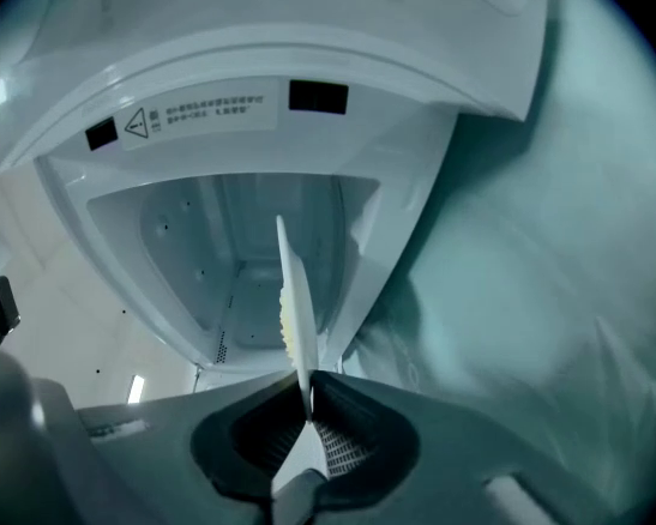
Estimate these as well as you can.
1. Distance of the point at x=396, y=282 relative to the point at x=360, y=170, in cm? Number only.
11.2
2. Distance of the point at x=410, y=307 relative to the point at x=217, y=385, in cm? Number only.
29.3
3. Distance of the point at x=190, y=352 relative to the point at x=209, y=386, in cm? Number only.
7.1
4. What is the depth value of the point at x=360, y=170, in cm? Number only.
7.4
